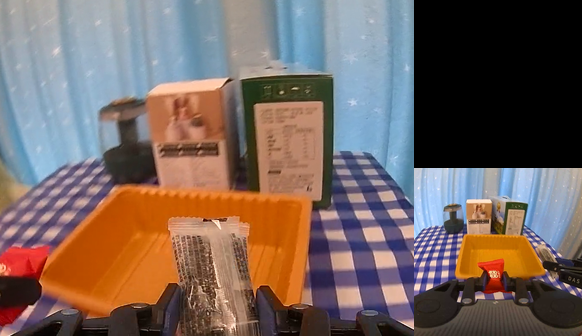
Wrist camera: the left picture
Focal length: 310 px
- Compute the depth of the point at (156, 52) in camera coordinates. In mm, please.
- 816 millimeters.
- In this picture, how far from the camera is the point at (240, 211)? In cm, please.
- 39.0 centimeters.
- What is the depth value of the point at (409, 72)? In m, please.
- 0.618 meters.
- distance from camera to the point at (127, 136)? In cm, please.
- 64.0 centimeters.
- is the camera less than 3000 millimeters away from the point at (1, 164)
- Yes.
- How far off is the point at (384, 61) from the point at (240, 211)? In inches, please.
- 19.2 inches.
